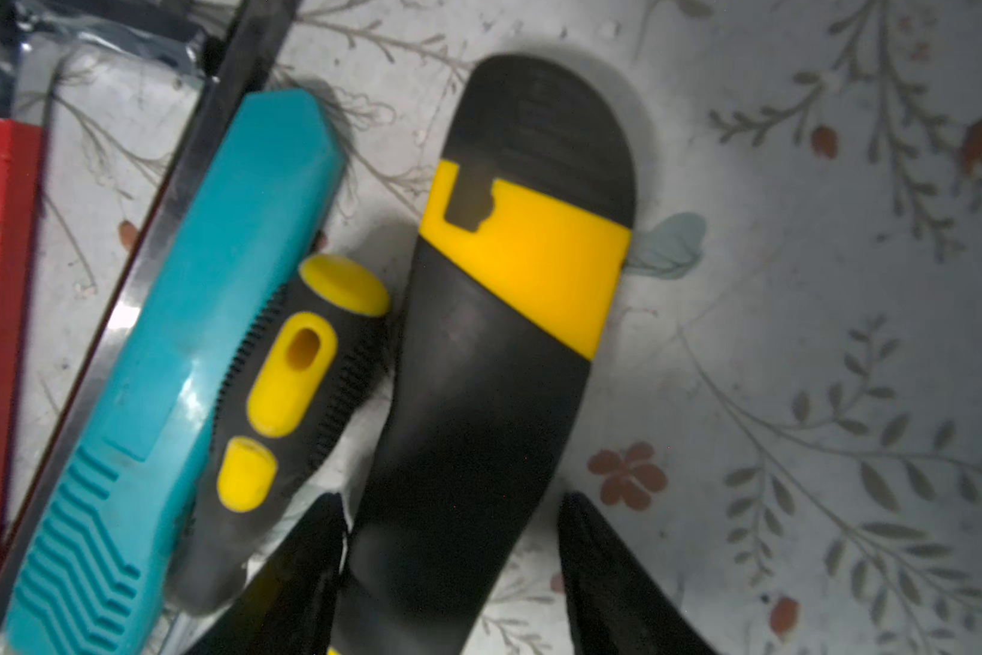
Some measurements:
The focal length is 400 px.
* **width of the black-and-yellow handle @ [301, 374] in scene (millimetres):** 23
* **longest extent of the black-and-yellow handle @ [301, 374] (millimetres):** 85
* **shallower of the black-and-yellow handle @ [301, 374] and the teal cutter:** black-and-yellow handle
